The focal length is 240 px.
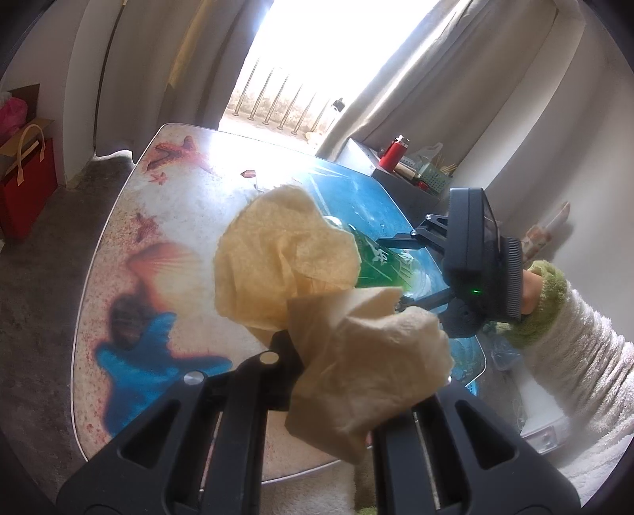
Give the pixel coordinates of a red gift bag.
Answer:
(27, 190)

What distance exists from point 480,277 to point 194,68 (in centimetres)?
112.2

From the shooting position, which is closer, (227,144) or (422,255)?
(227,144)

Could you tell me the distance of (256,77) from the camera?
1.62m

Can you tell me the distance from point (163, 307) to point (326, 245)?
0.17 m

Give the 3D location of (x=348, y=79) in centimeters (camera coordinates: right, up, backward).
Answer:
(25.7, 152.8, -175.5)

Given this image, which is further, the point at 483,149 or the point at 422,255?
the point at 483,149

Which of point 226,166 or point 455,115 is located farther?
point 455,115

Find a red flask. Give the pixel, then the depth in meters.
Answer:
(392, 153), 1.040 meters

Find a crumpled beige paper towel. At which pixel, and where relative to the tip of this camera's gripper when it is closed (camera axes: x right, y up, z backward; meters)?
(285,257), offset (-0.013, 0.033, 0.037)

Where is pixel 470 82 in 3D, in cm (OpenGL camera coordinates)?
(87.2, 97.6, -94.5)

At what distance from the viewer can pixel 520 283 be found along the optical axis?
143mm

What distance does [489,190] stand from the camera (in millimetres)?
1159

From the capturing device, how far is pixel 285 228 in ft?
0.32

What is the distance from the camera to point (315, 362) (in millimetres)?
66

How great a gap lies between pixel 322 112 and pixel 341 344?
234.2 cm

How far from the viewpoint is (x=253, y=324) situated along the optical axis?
0.315 ft

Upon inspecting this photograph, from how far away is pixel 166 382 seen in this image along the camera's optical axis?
141 mm

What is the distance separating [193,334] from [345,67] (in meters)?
2.26

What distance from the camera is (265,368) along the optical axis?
0.241 feet

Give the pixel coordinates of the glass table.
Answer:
(118,285)
